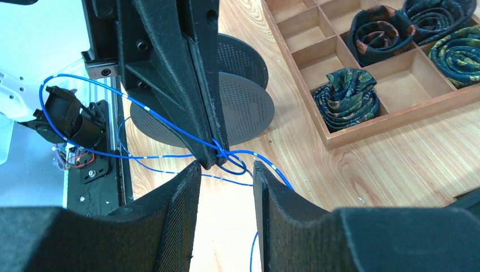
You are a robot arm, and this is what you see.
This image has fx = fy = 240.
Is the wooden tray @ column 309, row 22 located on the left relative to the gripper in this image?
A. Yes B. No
B.
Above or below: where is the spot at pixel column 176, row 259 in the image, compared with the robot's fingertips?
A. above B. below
B.
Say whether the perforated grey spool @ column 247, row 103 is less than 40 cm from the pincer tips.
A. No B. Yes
B.
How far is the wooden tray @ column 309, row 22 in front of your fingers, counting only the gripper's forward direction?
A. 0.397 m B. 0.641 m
A.
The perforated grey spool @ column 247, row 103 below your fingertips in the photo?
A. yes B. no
B.
